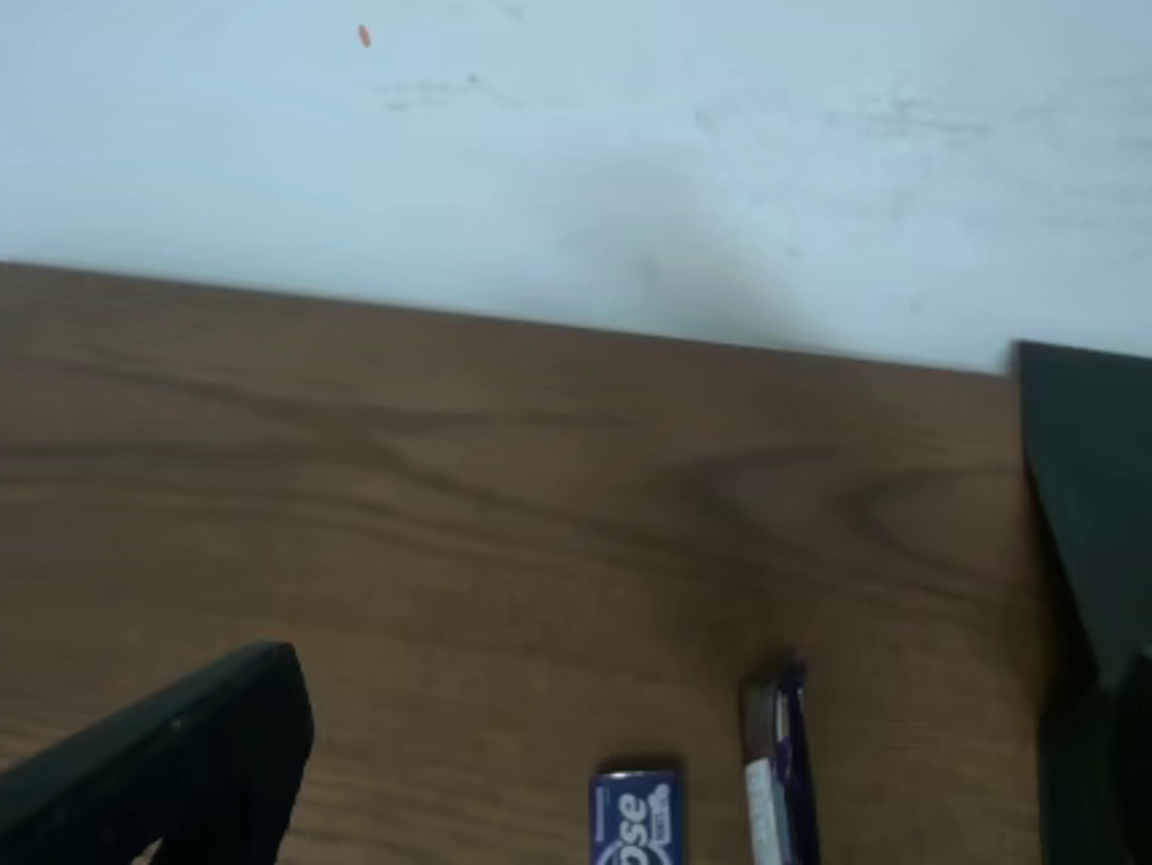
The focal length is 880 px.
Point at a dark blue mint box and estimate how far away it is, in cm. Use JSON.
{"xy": [632, 799], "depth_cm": 36.2}
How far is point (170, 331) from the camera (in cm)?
54.8
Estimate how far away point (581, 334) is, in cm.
54.8
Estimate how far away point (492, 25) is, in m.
0.431
